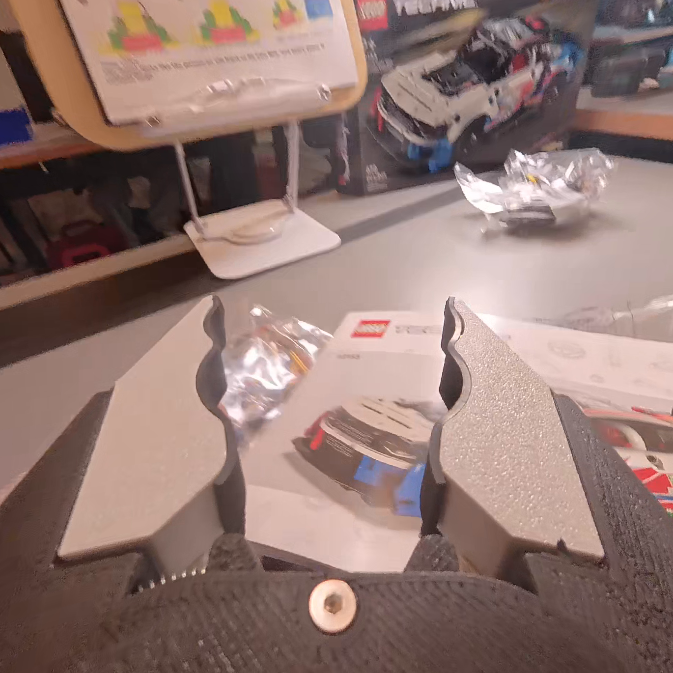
Which one is less deep in the scene, the spot at [406, 308] or the spot at [354, 421]? the spot at [354, 421]
Along the viewing direction, how far away is the spot at [154, 72]? 38.9 centimetres
So is the spot at [109, 427] further from the camera than 5.7 centimetres, would you say? Return a boolean. true
